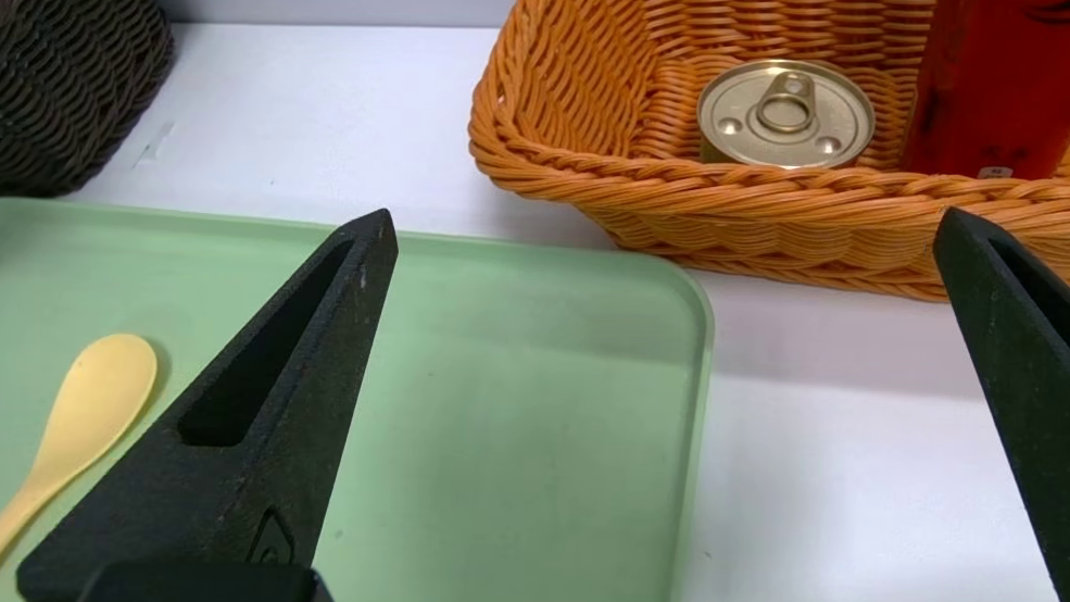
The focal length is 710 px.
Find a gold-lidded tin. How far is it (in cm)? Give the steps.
Location: (787, 114)
Edge pixels: (699, 114), (873, 114)
Span in the image = 873 - 699 = 174 px
Actual span: about 6.6 cm
Distance = focal length * actual span / span in the image = 710 * 6.6 / 174 = 26.9 cm
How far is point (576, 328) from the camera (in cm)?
27.3
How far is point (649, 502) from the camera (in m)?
0.230
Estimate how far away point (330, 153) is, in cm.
36.0
